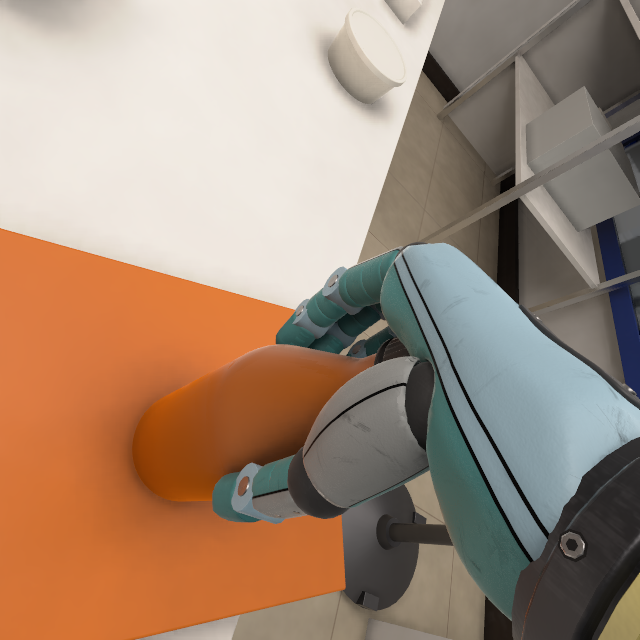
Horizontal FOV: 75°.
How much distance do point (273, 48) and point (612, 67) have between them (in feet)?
9.13

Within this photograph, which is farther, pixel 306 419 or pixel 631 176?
pixel 631 176

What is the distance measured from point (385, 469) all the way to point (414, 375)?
2.4 cm

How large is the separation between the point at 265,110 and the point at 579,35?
2745mm

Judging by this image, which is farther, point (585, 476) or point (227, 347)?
point (227, 347)

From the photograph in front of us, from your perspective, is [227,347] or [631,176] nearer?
[227,347]

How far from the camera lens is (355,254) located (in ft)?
1.67

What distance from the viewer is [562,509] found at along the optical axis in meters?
0.06

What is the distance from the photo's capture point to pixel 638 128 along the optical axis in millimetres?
1331

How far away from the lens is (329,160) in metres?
0.54

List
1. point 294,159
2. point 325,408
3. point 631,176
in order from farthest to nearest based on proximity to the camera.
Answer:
1. point 631,176
2. point 294,159
3. point 325,408

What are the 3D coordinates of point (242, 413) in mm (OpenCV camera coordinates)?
(-30, 36, 160)

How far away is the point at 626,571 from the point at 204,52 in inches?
21.40

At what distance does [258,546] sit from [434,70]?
11.093 ft

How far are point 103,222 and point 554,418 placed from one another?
0.34 metres

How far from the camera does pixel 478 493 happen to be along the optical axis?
72mm

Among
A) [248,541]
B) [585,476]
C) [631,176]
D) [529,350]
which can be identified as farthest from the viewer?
[631,176]

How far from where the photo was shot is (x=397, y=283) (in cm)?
12.7

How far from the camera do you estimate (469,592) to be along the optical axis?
1.53 meters

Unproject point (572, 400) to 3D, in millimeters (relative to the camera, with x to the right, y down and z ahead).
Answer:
(44, 14, 72)

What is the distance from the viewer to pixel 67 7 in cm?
36.2

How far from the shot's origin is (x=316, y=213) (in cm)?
48.7

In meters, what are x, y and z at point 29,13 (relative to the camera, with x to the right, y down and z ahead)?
(-0.236, -0.249, 0.337)
